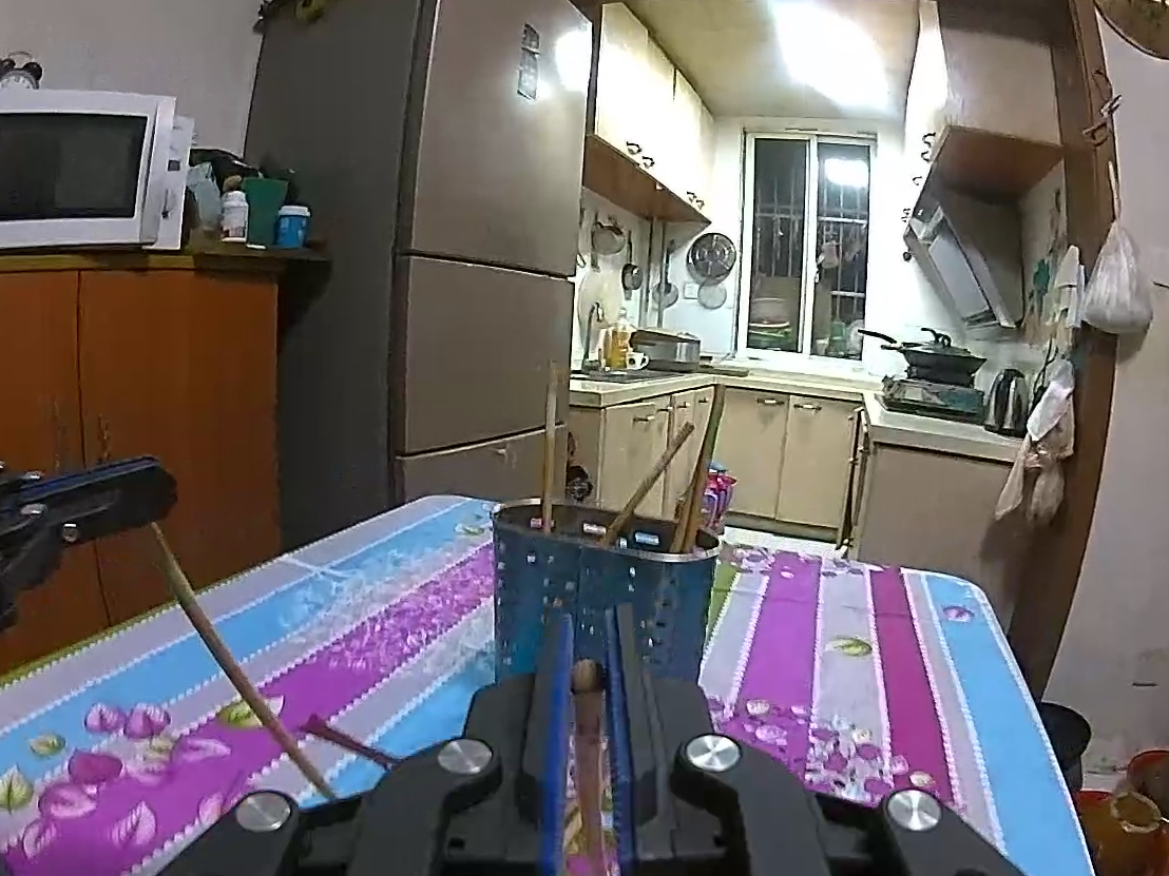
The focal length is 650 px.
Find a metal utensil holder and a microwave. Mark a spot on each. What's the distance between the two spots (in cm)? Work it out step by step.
Metal utensil holder: at (564, 569), depth ≈ 39.0 cm
Microwave: at (78, 174), depth ≈ 62.9 cm
Difference across the image ≈ 86.2 cm
Depth difference = 62.9 - 39.0 = 23.9 cm
Straight-line distance = sqrt(difference across the image^2 + depth difference^2) = sqrt(86.2^2 + 23.9^2) = 89.5 cm
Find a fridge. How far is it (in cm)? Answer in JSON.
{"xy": [424, 113], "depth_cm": 95.4}
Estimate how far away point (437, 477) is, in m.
1.158
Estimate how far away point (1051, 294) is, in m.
1.545
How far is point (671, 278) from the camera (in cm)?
362.6
